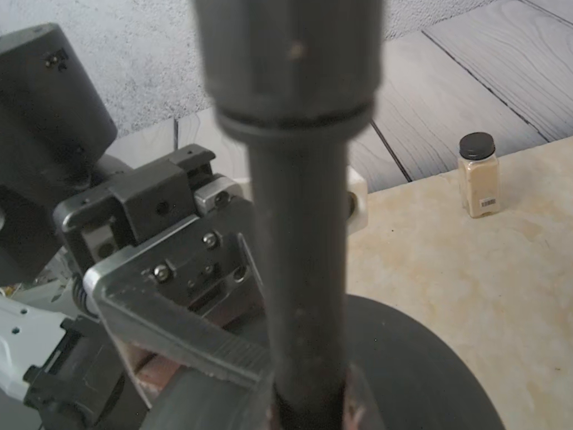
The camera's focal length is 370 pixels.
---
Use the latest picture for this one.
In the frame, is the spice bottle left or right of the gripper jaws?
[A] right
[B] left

[A] right

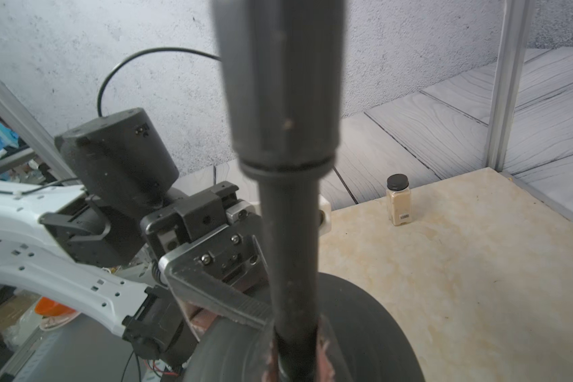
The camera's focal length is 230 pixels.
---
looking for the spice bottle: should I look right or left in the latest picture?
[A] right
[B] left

[A] right

